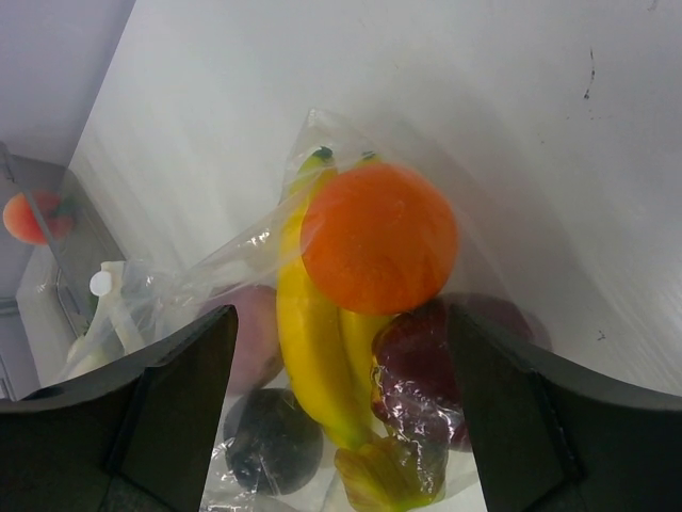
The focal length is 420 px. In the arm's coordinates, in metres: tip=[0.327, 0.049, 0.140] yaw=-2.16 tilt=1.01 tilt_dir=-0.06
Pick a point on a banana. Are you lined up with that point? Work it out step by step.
Banana: at (313, 352)
Spot straight below the gripper: (404, 300)
Offset right in the image ≈ -0.072 m
Offset up in the image ≈ -0.038 m
Image right, in the arm's axes = (cos(yaw), sin(yaw)) = (cos(-2.16), sin(-2.16)) = (-0.556, -0.831)
Image up, in the arm's axes = (-sin(yaw), cos(yaw)) = (0.831, -0.556)
Move = offset right * image right + offset up * image up = -0.072 * (-0.556, -0.831) + (-0.038) * (0.831, -0.556) = (0.008, 0.081) m
Goal = tip + move = (0.327, 0.049) + (0.008, 0.081) = (0.335, 0.130) m
Length of the move = sqrt(0.008^2 + 0.081^2) = 0.081 m
Lined up (within 0.02 m)? 0.081 >= 0.02, so no
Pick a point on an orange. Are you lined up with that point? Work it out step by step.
Orange: at (379, 240)
Spot straight below the gripper: (404, 300)
Offset right in the image ≈ -0.006 m
Offset up in the image ≈ 0.026 m
Image right, in the arm's axes = (cos(yaw), sin(yaw)) = (cos(-2.16), sin(-2.16)) = (-0.556, -0.831)
Image up, in the arm's axes = (-sin(yaw), cos(yaw)) = (0.831, -0.556)
Move = offset right * image right + offset up * image up = -0.006 * (-0.556, -0.831) + 0.026 * (0.831, -0.556) = (0.025, -0.009) m
Goal = tip + move = (0.327, 0.049) + (0.025, -0.009) = (0.352, 0.040) m
Length of the move = sqrt(0.025^2 + (-0.009)^2) = 0.027 m
Lined up (within 0.02 m)? 0.027 >= 0.02, so no
